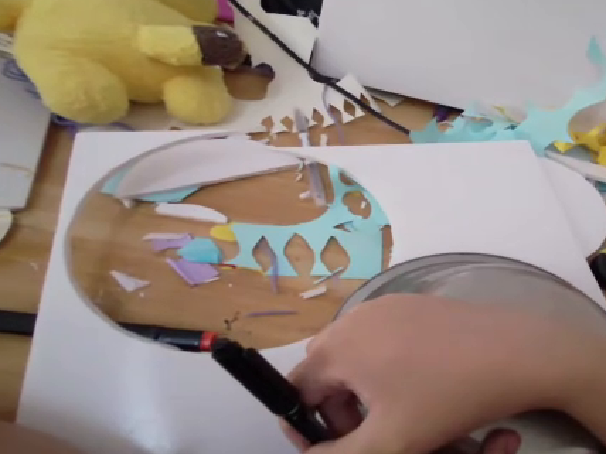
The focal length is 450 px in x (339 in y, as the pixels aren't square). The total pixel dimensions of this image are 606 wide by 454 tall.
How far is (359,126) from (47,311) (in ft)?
0.934

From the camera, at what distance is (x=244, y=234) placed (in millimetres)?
325

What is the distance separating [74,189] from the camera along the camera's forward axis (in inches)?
12.20

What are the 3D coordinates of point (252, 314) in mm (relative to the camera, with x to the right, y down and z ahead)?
(-27, 70, 286)

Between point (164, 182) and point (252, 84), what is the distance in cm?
18.9

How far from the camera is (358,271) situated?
0.983ft

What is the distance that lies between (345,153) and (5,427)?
0.928 ft

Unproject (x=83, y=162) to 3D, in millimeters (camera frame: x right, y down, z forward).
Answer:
(-132, -54, 320)

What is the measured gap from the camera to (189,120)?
38.7cm

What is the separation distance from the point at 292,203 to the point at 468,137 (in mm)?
161

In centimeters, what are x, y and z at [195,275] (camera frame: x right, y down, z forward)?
(-6.4, 4.1, 30.6)

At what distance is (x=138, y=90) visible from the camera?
0.393 meters

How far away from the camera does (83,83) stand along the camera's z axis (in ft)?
1.125

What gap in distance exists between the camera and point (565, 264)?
27.7 cm

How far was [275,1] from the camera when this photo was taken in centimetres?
42.3

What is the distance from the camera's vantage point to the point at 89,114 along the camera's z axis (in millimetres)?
351
